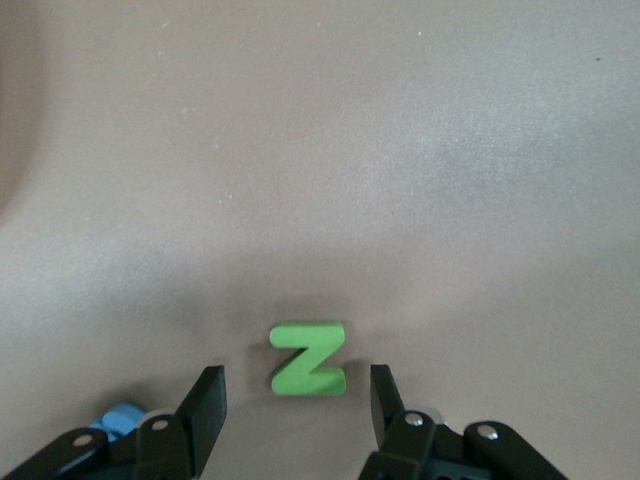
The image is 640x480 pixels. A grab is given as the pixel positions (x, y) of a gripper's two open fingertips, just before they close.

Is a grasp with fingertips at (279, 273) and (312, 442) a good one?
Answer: Yes

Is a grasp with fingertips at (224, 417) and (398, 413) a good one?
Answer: No

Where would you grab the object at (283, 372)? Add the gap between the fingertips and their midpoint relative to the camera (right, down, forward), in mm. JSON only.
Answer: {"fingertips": [[296, 407], [308, 303]], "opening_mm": 46, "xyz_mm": [-9, 50, 167]}

